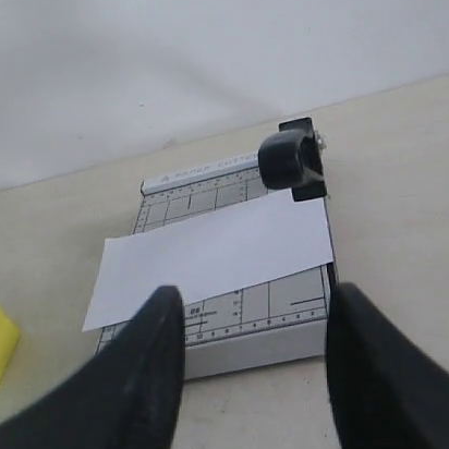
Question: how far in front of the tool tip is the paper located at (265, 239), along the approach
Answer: About 29.5 cm.

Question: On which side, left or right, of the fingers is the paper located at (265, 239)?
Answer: I'm going with right.

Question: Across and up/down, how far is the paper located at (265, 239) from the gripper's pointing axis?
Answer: Move the gripper 1.0 cm right and 13.0 cm down.

